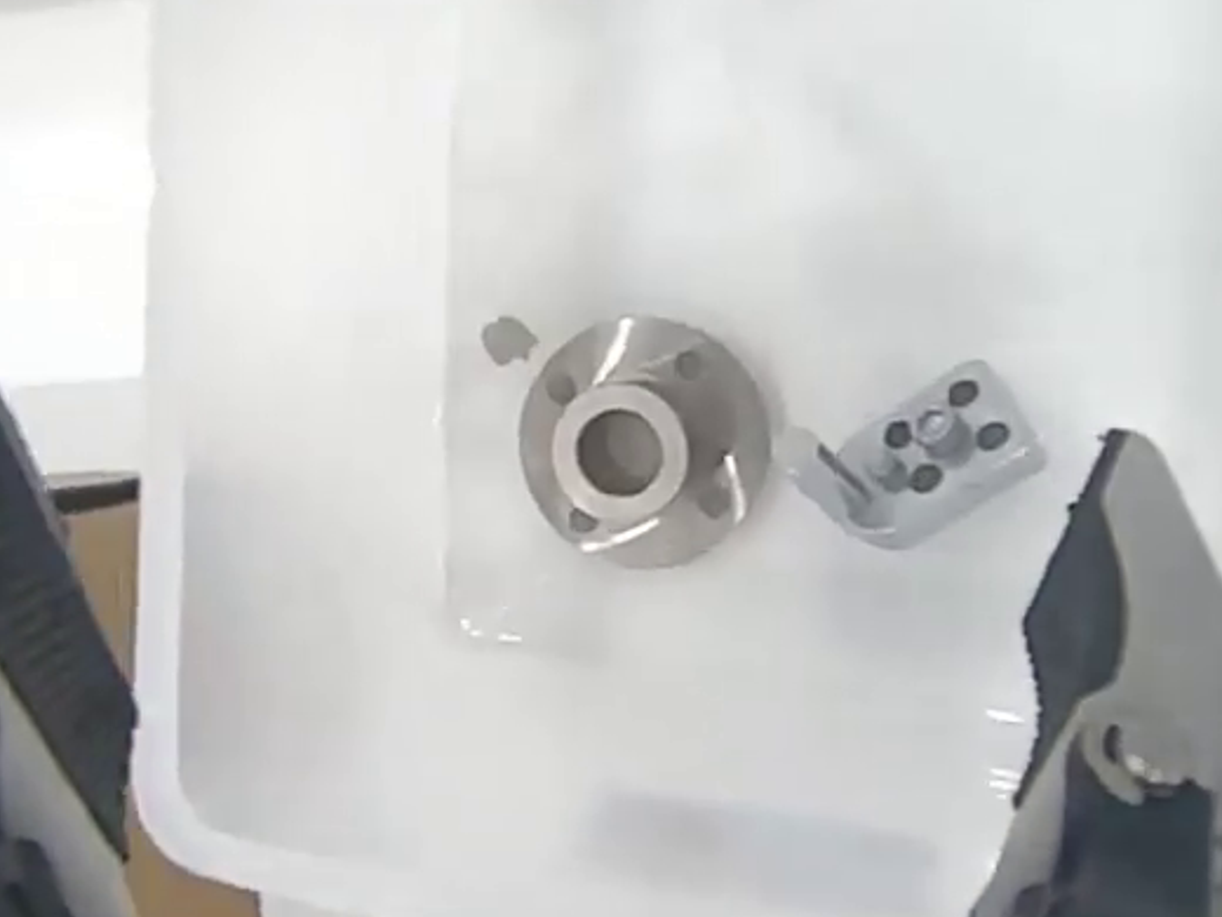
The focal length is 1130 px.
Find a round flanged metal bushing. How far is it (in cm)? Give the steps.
Pixel: (640, 419)
Endpoints: (520, 442), (769, 442)
Size in the image = 769 - 520 = 249 px
Real size ~ 5.3 cm
Depth = focal length * real size / size in the image = 1130 * 5.3 / 249 = 24.1 cm
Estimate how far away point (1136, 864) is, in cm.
7.6
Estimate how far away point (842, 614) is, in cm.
23.7
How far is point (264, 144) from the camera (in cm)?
26.3
